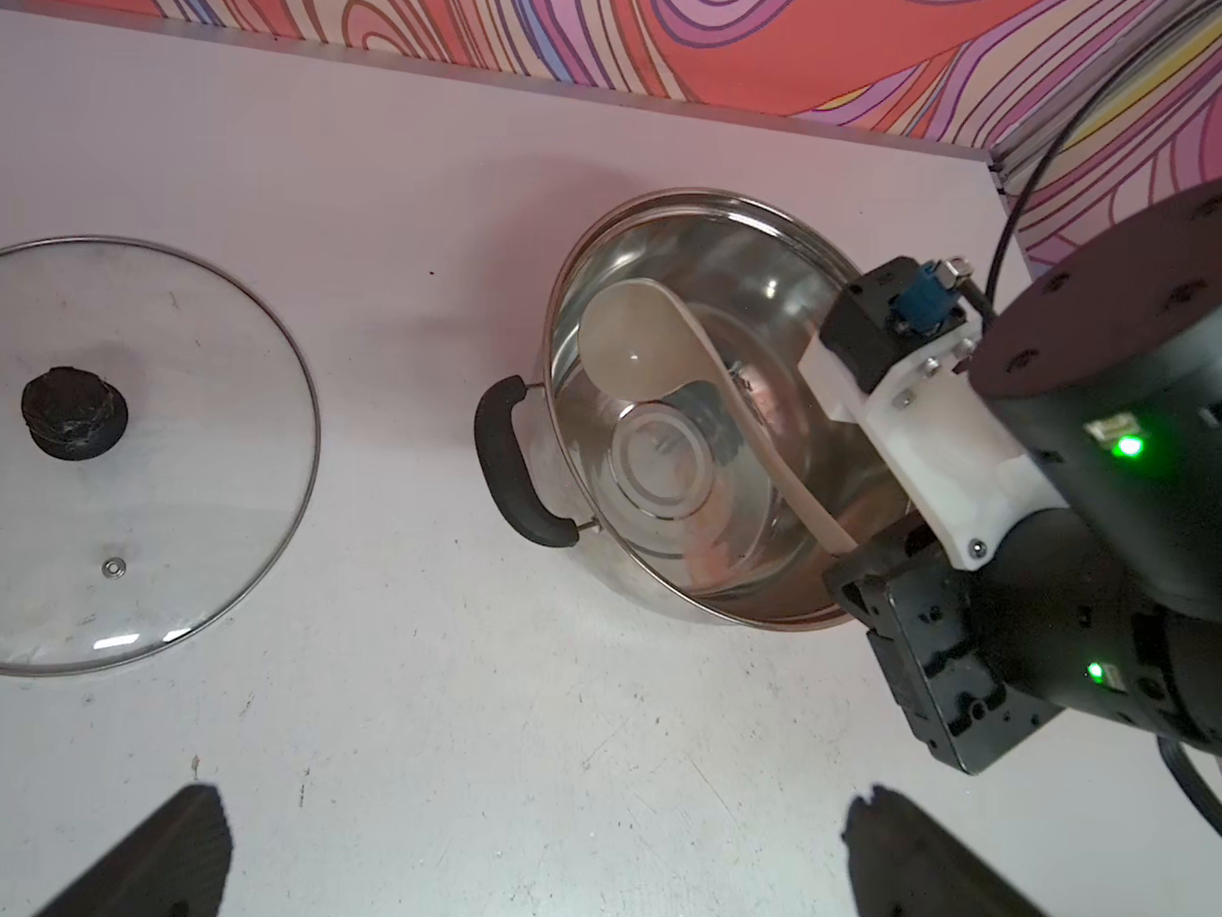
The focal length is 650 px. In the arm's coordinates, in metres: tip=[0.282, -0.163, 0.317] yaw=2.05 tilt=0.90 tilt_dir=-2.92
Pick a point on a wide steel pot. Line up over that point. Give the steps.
Wide steel pot: at (663, 203)
Spot straight below the gripper: (379, 766)
Error right in the image ≈ 0.136 m
Error up in the image ≈ 0.298 m
Image right, in the arm's axes = (cos(yaw), sin(yaw)) = (cos(2.05), sin(2.05)) = (-0.461, 0.887)
Image up, in the arm's axes = (-sin(yaw), cos(yaw)) = (-0.887, -0.461)
Move = error right × image right + error up × image up = 0.136 × (-0.461, 0.887) + 0.298 × (-0.887, -0.461) = (-0.327, -0.017) m
New position = tip + move = (0.282, -0.163) + (-0.327, -0.017) = (-0.045, -0.180) m
Length of the move = √((-0.327)² + (-0.017)²) = 0.327 m
Lined up before the move (within 0.02 m)? 0.327 ≥ 0.02, so no
